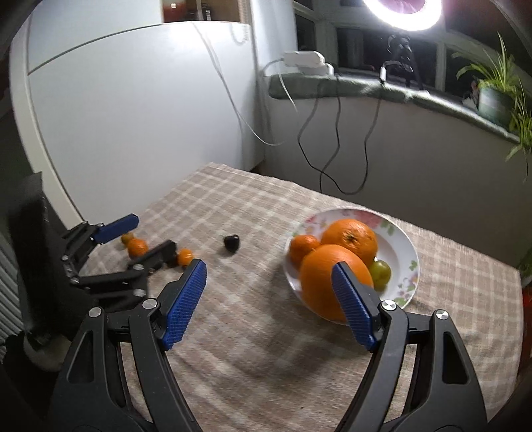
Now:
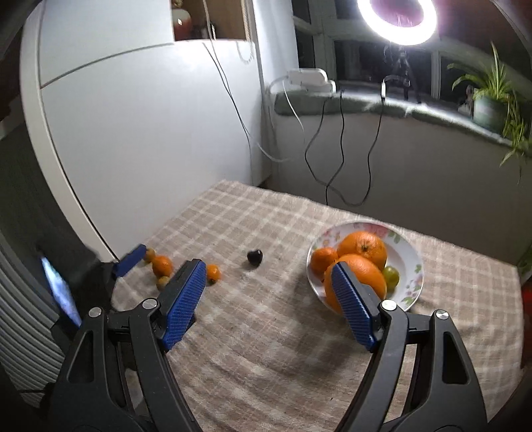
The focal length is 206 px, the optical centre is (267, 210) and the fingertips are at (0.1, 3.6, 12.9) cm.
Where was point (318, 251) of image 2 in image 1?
[297, 239]
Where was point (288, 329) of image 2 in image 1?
[260, 325]
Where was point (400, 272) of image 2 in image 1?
[392, 268]
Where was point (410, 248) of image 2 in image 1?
[405, 242]
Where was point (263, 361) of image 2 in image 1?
[230, 358]
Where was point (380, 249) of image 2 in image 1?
[370, 240]
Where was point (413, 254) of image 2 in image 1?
[409, 249]
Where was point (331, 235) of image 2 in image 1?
[316, 222]
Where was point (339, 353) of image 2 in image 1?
[315, 356]
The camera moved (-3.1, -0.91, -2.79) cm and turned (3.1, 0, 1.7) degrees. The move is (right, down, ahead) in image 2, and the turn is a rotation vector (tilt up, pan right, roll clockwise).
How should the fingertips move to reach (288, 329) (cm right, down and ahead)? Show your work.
Same point in image 1: (260, 325)
Lens distortion: too large to triangulate
Depth by eye ≈ 22.7 cm
Right of the camera ≈ 2.7 cm
Down from the camera ≈ 15.1 cm
Offset = (right, down, depth) - fingertips = (2.7, 15.1, 22.7) - (0.1, 3.6, 12.9) = (2.6, 11.5, 9.8) cm
Would the fingertips close on that exact spot? no
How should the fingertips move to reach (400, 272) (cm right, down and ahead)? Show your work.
Same point in image 1: (392, 268)
Lens distortion: too large to triangulate
Depth by eye ≈ 24.8 cm
Right of the camera ≈ 19.8 cm
Down from the camera ≈ 9.4 cm
Offset = (right, down, depth) - fingertips = (19.8, 9.4, 24.8) - (0.1, 3.6, 12.9) = (19.7, 5.8, 11.9) cm
Would the fingertips close on that exact spot? no
